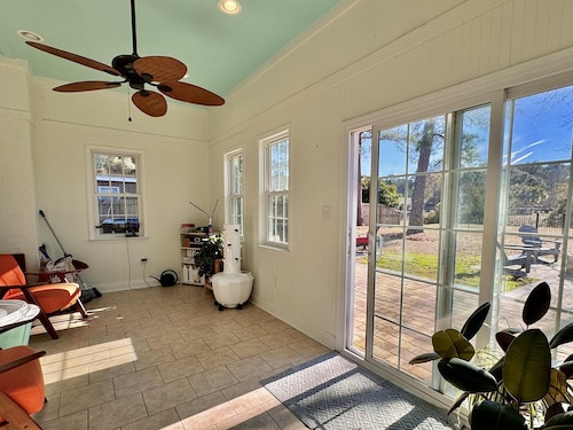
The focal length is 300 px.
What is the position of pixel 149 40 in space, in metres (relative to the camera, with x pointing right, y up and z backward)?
(-1.36, 1.73, -3.23)

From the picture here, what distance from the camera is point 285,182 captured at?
3.71 meters

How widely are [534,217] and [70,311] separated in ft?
15.8

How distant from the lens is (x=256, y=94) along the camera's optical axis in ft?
13.0

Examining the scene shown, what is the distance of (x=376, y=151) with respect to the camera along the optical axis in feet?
7.92

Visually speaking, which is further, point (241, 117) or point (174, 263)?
point (174, 263)

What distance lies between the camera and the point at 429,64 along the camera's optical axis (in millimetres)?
2048

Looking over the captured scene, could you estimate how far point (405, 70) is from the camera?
2195 mm

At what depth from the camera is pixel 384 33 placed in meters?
2.31

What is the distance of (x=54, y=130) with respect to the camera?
4.44 meters

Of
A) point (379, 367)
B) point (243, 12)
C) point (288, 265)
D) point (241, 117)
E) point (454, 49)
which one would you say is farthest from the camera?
point (241, 117)

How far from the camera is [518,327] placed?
5.38 ft

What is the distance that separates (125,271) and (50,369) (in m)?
2.52

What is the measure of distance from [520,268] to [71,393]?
10.2 feet

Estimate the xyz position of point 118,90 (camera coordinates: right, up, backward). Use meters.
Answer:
(-2.47, 1.82, -4.75)

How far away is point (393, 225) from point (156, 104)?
2.20 m

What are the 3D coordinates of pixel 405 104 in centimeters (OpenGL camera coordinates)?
(85, 78, -217)

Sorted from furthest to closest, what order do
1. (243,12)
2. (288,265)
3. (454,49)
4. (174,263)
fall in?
(174,263) > (288,265) > (243,12) > (454,49)

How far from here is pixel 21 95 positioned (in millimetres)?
3939

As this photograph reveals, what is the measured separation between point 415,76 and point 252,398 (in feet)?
8.35

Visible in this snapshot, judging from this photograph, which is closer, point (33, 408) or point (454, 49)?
point (33, 408)

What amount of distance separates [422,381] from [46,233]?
16.6 feet
